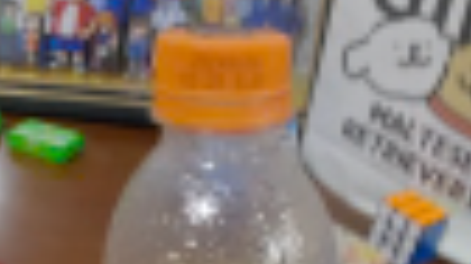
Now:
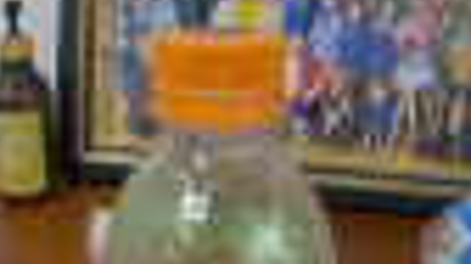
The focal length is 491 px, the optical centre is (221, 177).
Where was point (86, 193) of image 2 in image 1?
out of view
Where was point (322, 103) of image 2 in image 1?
[94, 41]
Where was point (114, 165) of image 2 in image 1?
out of view
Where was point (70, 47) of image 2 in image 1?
out of view
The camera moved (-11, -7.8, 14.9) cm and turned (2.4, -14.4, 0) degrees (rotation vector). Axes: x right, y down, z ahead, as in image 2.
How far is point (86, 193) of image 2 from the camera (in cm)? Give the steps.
In image 1: out of view, so can't triangulate
Depth ≈ 52.1 cm
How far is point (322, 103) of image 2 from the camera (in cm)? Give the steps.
In image 1: (94, 41)
Lens distortion: too large to triangulate
Depth ≈ 49.2 cm
